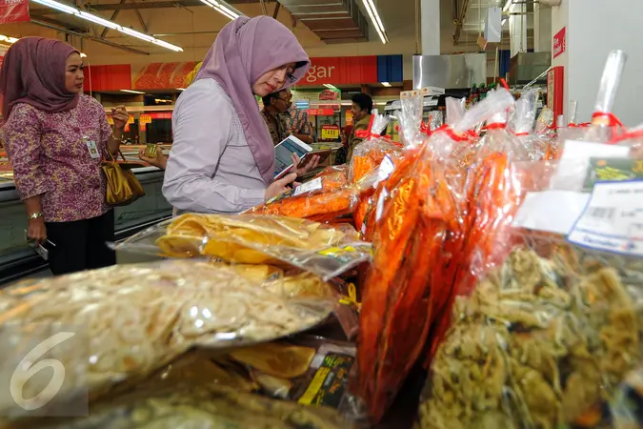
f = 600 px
> Looking at this photo, what's the depth of the floral batik blouse?
Around 7.3 ft.
> Looking at this photo, what's the depth of the spot at pixel 592,10?
Around 8.3 ft.
> Looking at this photo, what's the depth of the purple hijab at 247,68?
Around 5.6 ft.
> Looking at this photo, what's the depth of the plastic wrapping at 413,261?
Around 2.7 ft.
